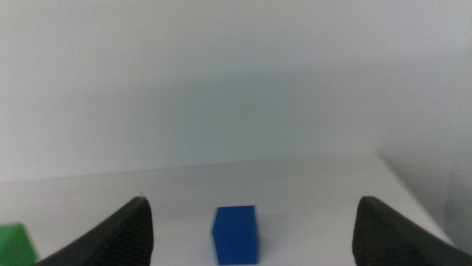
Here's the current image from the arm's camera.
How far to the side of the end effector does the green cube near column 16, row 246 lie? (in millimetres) left: 229
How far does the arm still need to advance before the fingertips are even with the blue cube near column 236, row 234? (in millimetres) 220
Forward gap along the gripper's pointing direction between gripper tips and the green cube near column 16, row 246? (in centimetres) 17.6
